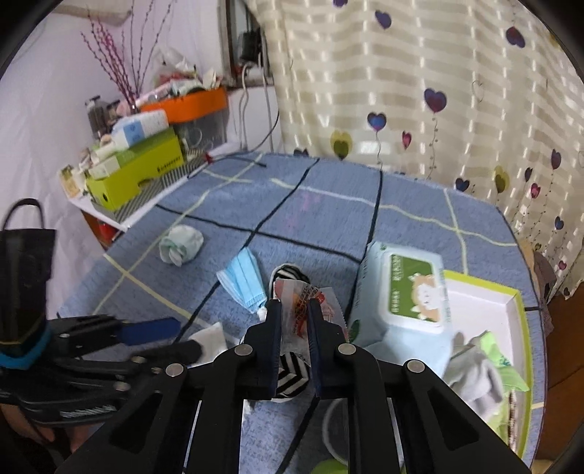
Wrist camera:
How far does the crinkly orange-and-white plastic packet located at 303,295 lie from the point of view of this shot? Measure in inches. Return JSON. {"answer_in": 5.2}
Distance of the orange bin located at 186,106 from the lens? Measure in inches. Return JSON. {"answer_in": 19.4}
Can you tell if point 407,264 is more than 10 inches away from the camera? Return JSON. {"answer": false}
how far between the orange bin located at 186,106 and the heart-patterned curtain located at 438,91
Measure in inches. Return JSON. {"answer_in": 26.5}
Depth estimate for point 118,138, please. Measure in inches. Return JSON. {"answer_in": 15.3}
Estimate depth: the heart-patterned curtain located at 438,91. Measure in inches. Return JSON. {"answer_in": 14.3}
